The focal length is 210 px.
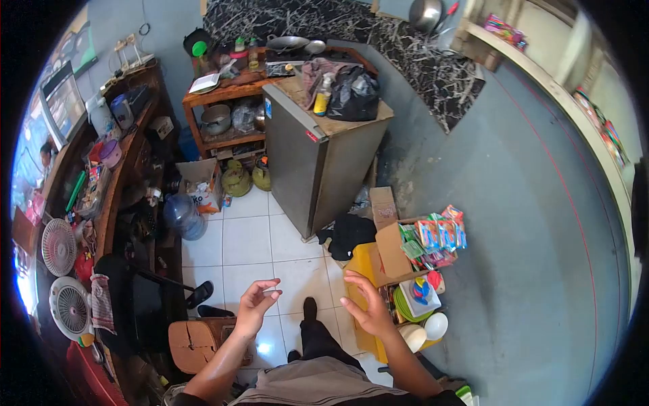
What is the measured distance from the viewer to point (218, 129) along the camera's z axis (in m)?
1.396

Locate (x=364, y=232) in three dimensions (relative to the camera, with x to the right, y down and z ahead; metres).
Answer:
(0.277, 0.191, 1.672)

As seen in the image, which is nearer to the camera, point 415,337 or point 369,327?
point 369,327

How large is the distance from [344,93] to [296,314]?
4.536 ft

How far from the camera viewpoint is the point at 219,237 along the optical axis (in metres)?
1.570

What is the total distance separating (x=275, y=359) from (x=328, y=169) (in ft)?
4.292

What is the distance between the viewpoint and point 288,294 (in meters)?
1.438

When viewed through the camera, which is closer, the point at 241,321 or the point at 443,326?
the point at 241,321

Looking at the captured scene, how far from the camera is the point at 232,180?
1558 mm

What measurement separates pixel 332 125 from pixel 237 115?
105.9 centimetres

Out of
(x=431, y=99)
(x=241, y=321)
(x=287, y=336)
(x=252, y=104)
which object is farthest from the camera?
(x=252, y=104)

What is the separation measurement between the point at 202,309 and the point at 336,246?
1151mm

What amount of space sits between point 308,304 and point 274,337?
1.189 feet

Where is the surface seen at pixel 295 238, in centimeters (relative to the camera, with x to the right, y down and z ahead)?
(-28.7, 23.5, 169.5)

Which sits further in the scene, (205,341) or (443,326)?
(443,326)

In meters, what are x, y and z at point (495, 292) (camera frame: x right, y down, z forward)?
(0.757, 0.379, 0.671)

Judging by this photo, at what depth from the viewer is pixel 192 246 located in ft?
4.847

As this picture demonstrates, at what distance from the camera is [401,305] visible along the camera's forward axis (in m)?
0.916

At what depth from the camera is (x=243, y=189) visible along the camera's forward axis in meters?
1.654

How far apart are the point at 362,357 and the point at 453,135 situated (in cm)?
159.2

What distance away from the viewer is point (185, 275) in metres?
1.351

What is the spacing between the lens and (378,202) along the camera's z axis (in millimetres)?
1477

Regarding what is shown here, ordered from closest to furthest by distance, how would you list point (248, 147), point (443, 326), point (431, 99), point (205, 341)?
1. point (205, 341)
2. point (443, 326)
3. point (431, 99)
4. point (248, 147)
